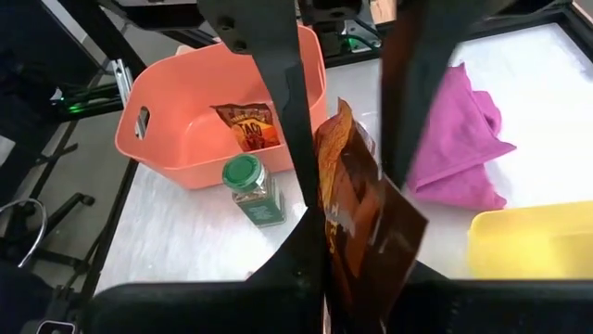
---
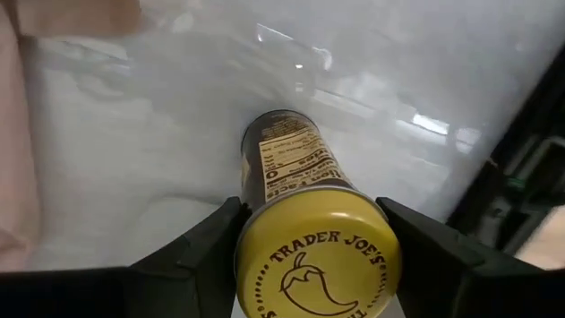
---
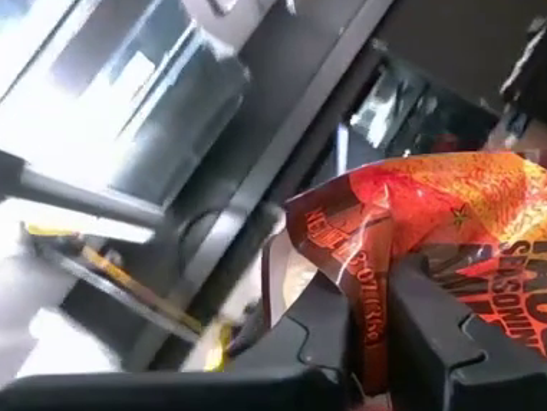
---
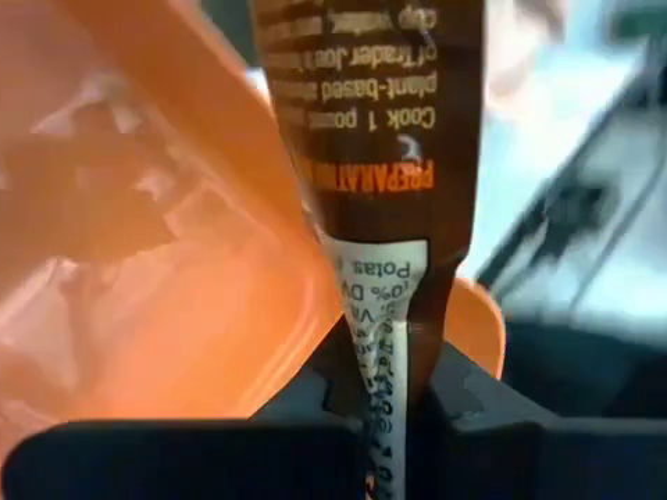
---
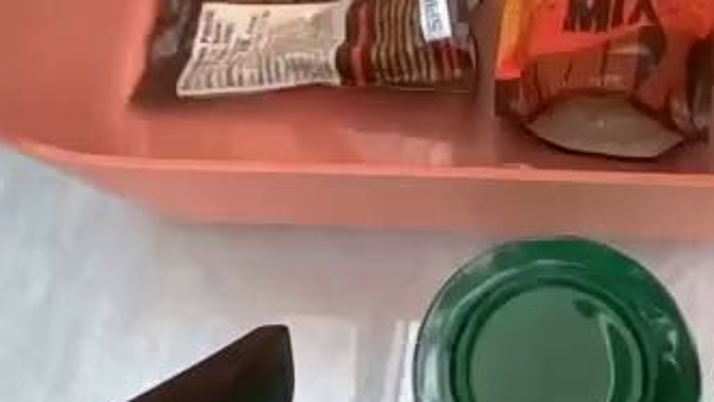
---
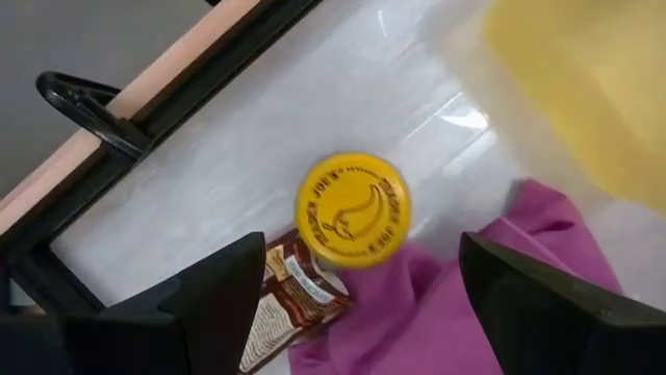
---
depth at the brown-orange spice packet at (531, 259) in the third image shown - 11.6 cm
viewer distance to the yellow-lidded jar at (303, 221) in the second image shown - 7.3 cm
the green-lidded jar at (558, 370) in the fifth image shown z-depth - 10.0 cm
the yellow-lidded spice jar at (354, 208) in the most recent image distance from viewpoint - 23.1 cm
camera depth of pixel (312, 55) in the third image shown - 366.8 cm
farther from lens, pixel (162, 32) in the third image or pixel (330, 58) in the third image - pixel (330, 58) in the third image
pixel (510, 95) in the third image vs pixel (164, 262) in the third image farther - pixel (164, 262) in the third image
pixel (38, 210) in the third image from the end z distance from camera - 19.8 cm
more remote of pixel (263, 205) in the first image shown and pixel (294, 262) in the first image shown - pixel (263, 205) in the first image shown
